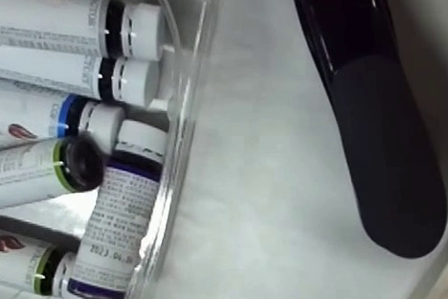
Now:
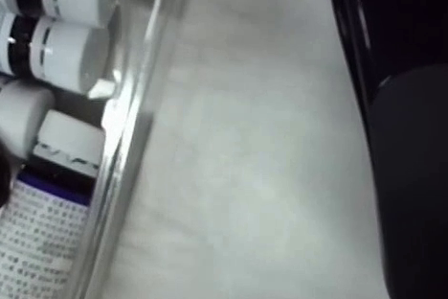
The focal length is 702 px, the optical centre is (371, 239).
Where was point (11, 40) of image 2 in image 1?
[99, 76]
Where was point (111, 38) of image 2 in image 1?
[160, 71]
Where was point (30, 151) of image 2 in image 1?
[113, 148]
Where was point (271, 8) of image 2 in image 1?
[264, 39]
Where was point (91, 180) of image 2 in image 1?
[157, 164]
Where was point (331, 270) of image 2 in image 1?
[322, 216]
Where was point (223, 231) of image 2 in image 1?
[245, 196]
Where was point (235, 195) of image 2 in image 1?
[250, 169]
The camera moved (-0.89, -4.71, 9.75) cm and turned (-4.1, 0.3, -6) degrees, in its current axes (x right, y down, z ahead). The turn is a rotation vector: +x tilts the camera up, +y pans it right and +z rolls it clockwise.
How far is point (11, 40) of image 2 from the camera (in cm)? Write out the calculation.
Match in image 1: (99, 76)
Lens distortion: small
With the camera's turn undone = (99, 76) rotated by (4.1, -0.3, 6) degrees = (111, -7)
Disparity in x = 111 − 11 = 100 px
Pixels from centre = 111 − 371 = -260 px
Depth = (focal length × move right − pixels from centre × move ahead) ÷ disparity = (702 × (-0.89) − (-260) × 9.75) ÷ 100 = (-624.78 − (-2535)) ÷ 100 = 1910.22 ÷ 100 = 19.1 cm
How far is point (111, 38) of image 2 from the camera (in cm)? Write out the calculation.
Match in image 1: (160, 71)
Lens distortion: small
With the camera's turn undone = (160, 71) rotated by (4.1, -0.3, 6) degrees = (173, -5)
Disparity in x = 173 − 111 = 62 px
Pixels from centre = 173 − 371 = -198 px
Depth = (focal length × move right − pixels from centre × move ahead) ÷ disparity = (702 × (-0.89) − (-198) × 9.75) ÷ 62 = (-624.78 − (-1930.5)) ÷ 62 = 1305.72 ÷ 62 = 21.1 cm
